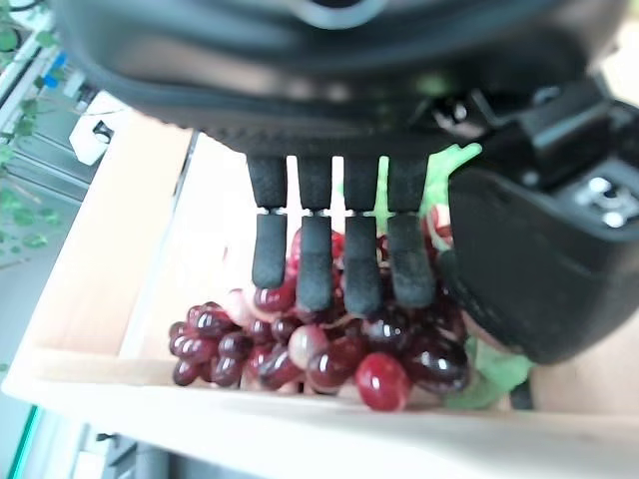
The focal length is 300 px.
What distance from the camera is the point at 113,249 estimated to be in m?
0.269

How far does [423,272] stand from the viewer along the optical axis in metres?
0.112

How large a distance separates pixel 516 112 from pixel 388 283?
8.5 centimetres

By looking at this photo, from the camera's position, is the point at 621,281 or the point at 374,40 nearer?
the point at 374,40

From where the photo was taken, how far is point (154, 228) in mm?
300

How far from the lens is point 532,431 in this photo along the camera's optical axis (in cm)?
9.8

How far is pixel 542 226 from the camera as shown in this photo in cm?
7.0

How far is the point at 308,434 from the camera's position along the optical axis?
0.264 ft

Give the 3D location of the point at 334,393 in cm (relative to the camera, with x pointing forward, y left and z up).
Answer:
(15.3, -0.1, -7.4)

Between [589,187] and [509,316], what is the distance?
47 mm

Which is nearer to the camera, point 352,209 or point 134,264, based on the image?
point 352,209

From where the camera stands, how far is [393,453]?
0.068 meters

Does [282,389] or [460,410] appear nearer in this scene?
[460,410]

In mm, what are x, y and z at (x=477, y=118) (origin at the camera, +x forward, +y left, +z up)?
(61, -29, 26)

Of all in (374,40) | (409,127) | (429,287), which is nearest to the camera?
(374,40)

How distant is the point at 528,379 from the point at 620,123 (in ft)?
0.359

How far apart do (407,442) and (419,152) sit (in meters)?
0.074

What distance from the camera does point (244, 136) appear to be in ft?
0.233

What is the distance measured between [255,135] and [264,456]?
2.65 inches

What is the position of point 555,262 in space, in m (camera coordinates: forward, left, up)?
(0.073, -0.053, -0.004)

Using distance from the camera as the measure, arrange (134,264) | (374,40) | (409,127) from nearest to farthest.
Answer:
(374,40)
(409,127)
(134,264)

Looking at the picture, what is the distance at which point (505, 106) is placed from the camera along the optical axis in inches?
2.44

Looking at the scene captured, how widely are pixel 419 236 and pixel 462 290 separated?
0.026 m
